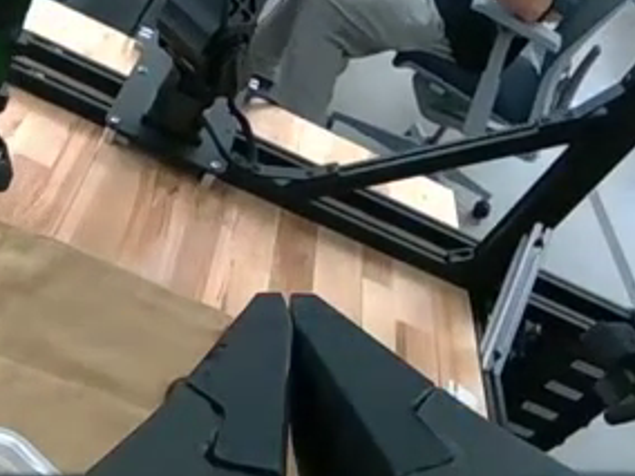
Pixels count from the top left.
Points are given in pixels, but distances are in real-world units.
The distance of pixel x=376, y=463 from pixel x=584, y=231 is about 3.14 metres.
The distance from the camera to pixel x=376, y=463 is 0.07 metres.
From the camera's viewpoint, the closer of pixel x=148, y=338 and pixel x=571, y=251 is pixel x=148, y=338.
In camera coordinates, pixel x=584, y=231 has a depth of 3.03 metres.
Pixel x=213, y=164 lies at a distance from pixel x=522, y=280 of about 0.33 metres.
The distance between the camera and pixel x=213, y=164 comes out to 0.71 metres.
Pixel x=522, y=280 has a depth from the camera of 0.75 metres.
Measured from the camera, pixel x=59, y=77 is 0.70 metres away.
